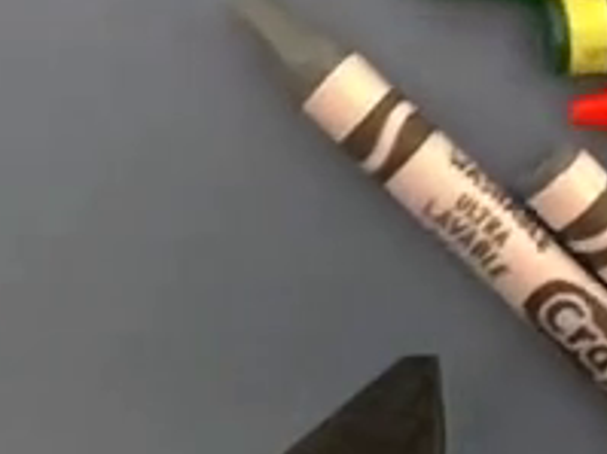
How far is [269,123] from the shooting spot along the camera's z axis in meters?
0.112

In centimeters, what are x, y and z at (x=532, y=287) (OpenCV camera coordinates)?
(2.5, 0.7, 10.6)

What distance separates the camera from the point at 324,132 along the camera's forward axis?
11.1cm

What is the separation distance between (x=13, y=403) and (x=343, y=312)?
3.8 centimetres

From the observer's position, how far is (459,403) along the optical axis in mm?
114

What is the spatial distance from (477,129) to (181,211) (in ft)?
0.111

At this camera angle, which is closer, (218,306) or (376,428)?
(376,428)

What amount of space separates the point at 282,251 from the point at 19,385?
3.3cm

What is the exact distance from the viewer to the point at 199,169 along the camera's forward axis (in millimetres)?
113

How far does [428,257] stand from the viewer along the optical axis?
0.112m

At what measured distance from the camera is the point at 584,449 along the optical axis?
113mm

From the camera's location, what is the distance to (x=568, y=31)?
102 millimetres

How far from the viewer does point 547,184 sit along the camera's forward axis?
4.14 inches

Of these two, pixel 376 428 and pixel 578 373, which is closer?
pixel 376 428

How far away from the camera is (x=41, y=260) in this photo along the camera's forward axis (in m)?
0.116

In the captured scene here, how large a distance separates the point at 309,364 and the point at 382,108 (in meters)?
0.030

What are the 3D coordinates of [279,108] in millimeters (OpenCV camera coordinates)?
(-2, -13, 112)

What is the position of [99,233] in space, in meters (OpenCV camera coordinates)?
(-0.022, 0.001, 0.115)

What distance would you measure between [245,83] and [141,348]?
3.2 cm
